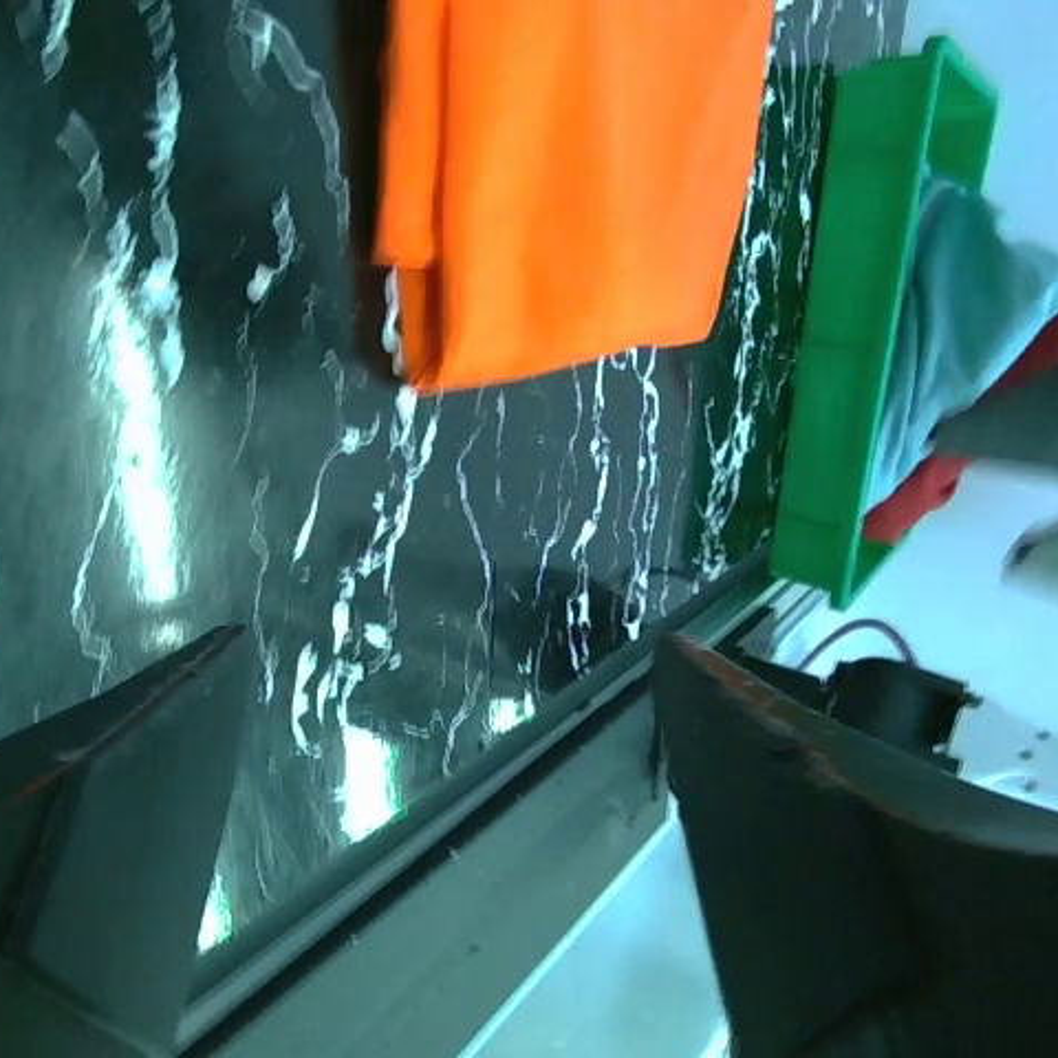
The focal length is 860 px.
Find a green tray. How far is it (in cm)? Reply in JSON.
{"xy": [909, 111], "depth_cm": 51.7}
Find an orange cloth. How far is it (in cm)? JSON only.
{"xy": [571, 137], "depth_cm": 27.6}
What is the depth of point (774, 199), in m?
0.51
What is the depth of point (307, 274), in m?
0.24
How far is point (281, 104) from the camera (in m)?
0.22
